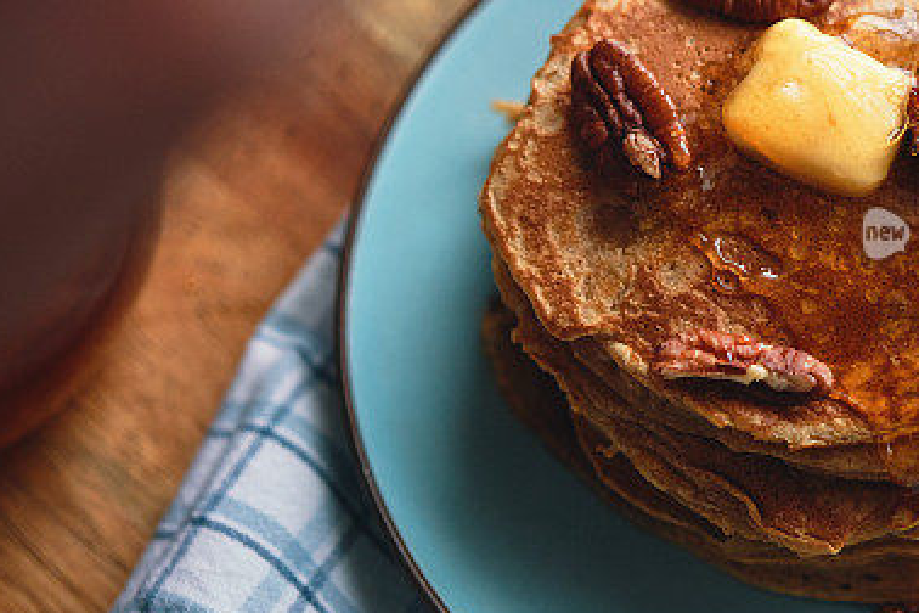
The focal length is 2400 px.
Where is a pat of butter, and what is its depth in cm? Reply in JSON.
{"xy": [820, 110], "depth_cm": 41.7}
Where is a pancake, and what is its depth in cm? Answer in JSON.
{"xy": [796, 268], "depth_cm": 42.4}
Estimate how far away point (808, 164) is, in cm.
41.9
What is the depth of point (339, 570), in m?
0.47
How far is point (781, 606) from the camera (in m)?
0.45
